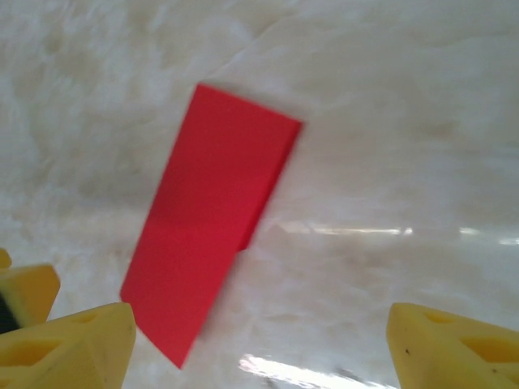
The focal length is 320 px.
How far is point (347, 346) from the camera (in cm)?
19.2
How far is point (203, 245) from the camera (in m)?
0.241
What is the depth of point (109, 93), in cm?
29.5
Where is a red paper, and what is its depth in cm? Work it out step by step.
Position in the image: (233, 146)
Endpoints: (146, 335), (251, 102)
Apparent size = √((251 − 146)² + (335 − 102)²) = 256 px
Physical size ≈ 20.3 cm
Depth = focal length × physical size ÷ apparent size = 320 × 20.3 ÷ 256 = 25.4 cm
